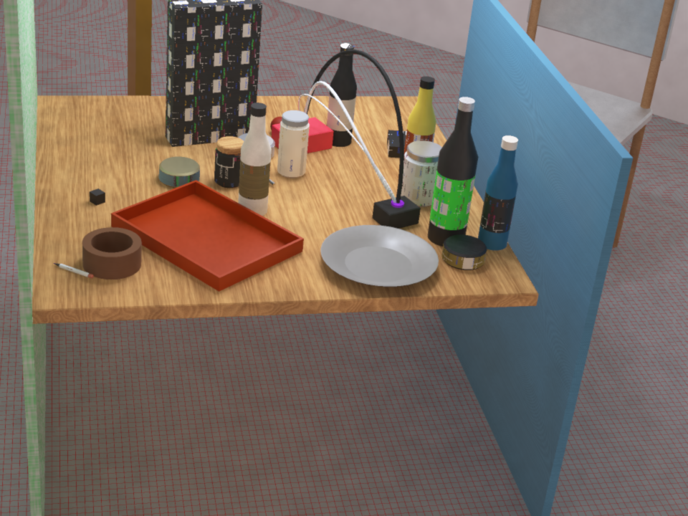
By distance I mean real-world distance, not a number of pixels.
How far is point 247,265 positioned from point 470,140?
49.0 cm

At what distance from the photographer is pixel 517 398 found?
2.79 metres

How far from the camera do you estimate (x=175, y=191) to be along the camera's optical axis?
251.8 centimetres

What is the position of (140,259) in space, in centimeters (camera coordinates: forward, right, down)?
(229.8, -37.5, 0.2)

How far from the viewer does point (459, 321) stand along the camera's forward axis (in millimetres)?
3185

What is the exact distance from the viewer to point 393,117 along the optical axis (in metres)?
2.98

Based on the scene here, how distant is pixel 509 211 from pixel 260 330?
3.281 ft

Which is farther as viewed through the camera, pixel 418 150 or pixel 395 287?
pixel 418 150

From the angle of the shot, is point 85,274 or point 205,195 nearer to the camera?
point 85,274

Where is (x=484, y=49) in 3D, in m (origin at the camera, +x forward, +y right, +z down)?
(2.939, 0.332, -0.491)

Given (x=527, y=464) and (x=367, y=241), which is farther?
(x=527, y=464)

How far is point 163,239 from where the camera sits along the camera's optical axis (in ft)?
7.86

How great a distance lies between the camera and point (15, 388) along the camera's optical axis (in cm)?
293.8

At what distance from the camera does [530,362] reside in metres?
2.70

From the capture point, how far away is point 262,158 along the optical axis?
96.21 inches

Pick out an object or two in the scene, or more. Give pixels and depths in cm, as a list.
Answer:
- pen (74, 270): 226.7 cm

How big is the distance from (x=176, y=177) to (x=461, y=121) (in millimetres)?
610

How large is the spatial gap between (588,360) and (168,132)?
49.66 inches
